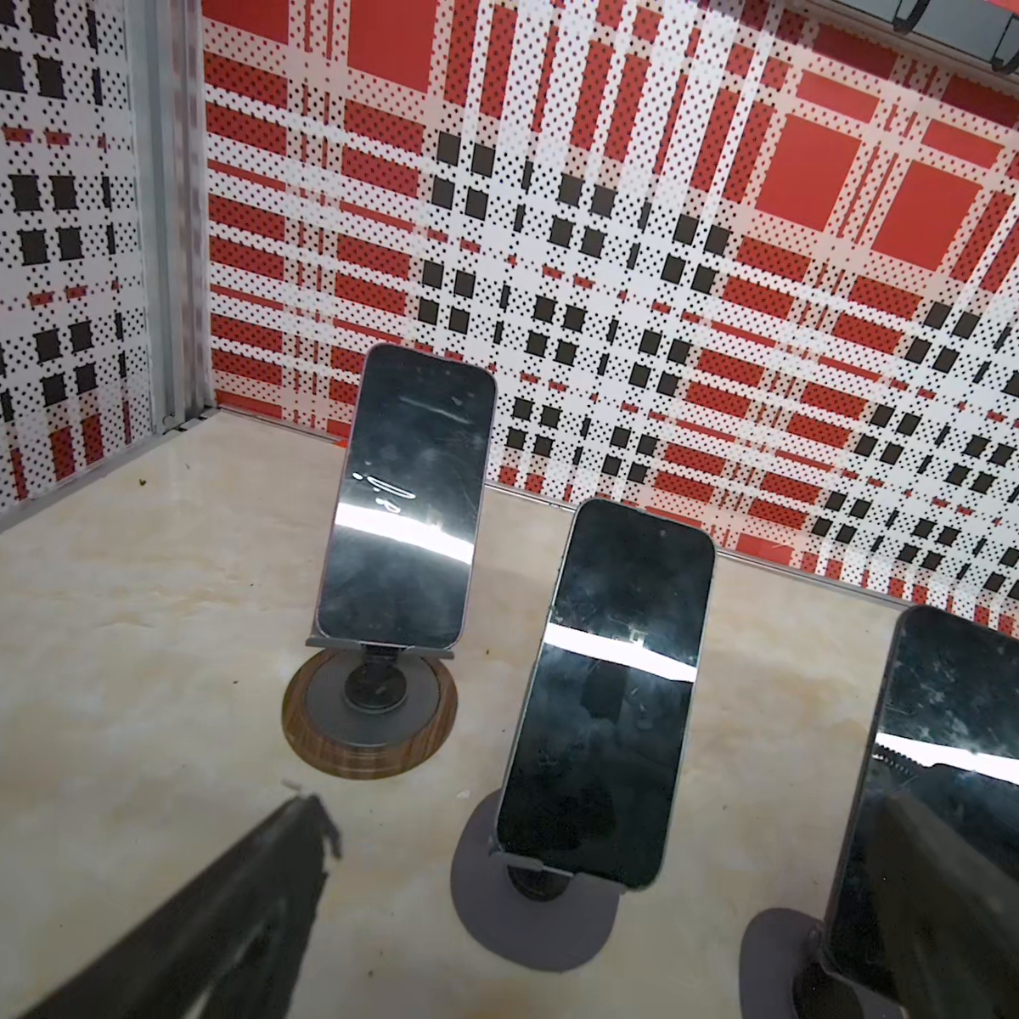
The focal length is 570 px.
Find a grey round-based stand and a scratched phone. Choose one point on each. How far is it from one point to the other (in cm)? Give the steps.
Grey round-based stand: at (554, 931), depth ≈ 26.2 cm
Scratched phone: at (972, 691), depth ≈ 25.1 cm
Gap across the image ≈ 21.3 cm
Depth gap = 26.2 - 25.1 = 1.1 cm
Straight-line distance = √(gap across the image² + depth gap²) = √(21.3² + 1.1²) = 21.3 cm
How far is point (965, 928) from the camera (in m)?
0.071
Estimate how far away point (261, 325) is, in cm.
56.9
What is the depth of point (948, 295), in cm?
54.5
